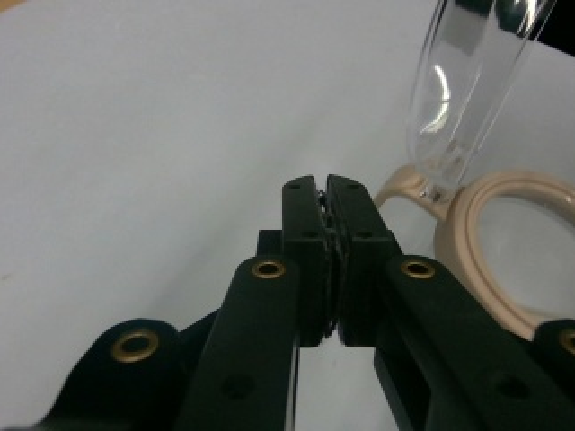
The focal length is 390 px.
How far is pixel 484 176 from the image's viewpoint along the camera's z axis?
16.2 centimetres

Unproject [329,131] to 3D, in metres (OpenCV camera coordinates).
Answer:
(0.032, -0.063, 0.293)

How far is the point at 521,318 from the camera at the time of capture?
0.117 meters

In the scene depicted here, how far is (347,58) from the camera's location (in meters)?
0.346

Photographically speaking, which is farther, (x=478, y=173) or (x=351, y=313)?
(x=478, y=173)

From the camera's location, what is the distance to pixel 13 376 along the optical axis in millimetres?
177

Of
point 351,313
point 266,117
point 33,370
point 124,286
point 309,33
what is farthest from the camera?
point 309,33

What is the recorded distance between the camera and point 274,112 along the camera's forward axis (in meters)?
0.295

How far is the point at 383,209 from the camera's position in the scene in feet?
0.853

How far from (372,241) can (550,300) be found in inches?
8.74

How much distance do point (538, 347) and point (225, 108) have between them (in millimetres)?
264

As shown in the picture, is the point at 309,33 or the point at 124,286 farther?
the point at 309,33

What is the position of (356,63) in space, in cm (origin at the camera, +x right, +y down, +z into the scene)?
(6.1, -13.5, 34.4)

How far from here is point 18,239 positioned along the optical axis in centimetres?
21.2

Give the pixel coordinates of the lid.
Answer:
[473,81]

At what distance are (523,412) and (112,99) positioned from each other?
11.70 inches

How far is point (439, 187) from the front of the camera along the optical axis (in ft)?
0.504

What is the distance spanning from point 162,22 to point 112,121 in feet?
0.406
